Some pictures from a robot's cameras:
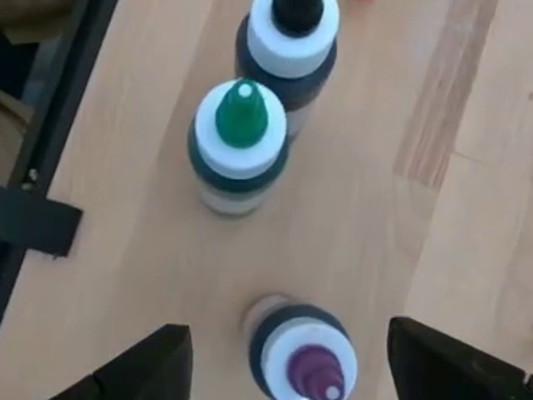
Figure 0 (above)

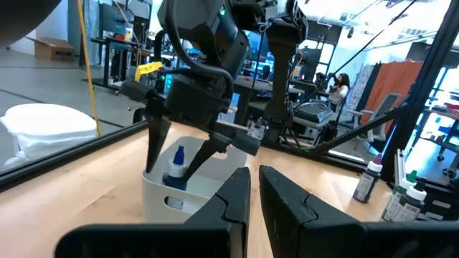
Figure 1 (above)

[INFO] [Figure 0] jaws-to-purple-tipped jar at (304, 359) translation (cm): 0.5 right, then 1.4 down, then 1.0 forward
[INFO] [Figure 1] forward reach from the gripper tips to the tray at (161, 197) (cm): 15.5
